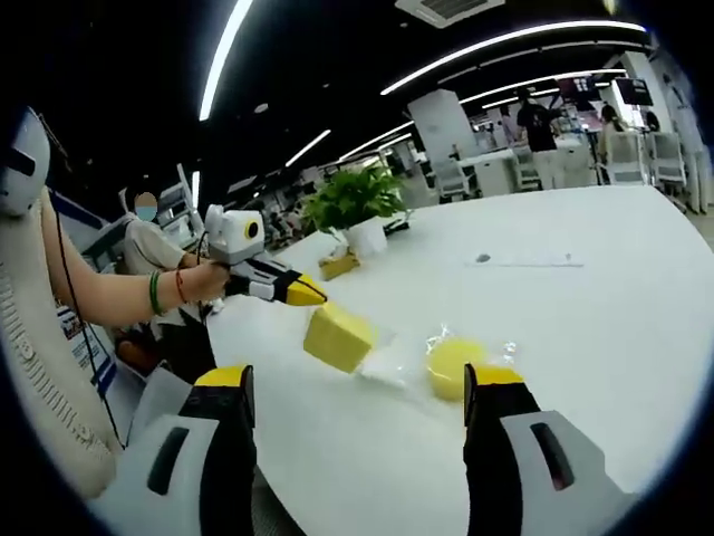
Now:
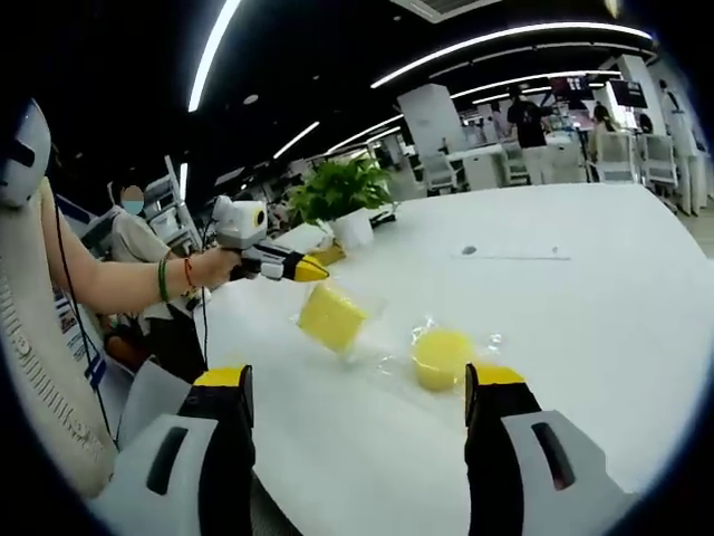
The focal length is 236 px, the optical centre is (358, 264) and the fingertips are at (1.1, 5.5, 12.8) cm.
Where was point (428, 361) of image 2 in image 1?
[443, 370]
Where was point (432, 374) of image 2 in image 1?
[447, 384]
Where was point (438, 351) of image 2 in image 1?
[453, 360]
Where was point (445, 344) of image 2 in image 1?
[460, 353]
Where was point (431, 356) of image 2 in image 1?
[445, 365]
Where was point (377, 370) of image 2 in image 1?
[388, 380]
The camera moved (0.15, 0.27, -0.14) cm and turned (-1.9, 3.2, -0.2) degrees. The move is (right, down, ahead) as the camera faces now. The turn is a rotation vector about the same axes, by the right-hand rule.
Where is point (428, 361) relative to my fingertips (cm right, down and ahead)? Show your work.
Same point in image 1: (443, 370)
Lens distortion: too large to triangulate
Estimated depth ≈ 25.4 cm
Right of the camera ≈ 8.4 cm
Down from the camera ≈ 11.5 cm
From the fingertips = (right, down, depth) − fingertips = (8.4, 11.5, 25.4) − (1.1, 5.5, 12.8) = (7.3, 6.0, 12.6) cm
Between the fingers? no
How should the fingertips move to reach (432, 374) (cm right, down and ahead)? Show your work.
Same point in image 1: (447, 384)
Lens distortion: too large to triangulate
Estimated depth ≈ 24.6 cm
Right of the camera ≈ 8.7 cm
Down from the camera ≈ 13.0 cm
From the fingertips = (right, down, depth) − fingertips = (8.7, 13.0, 24.6) − (1.1, 5.5, 12.8) = (7.6, 7.5, 11.8) cm
Between the fingers? no
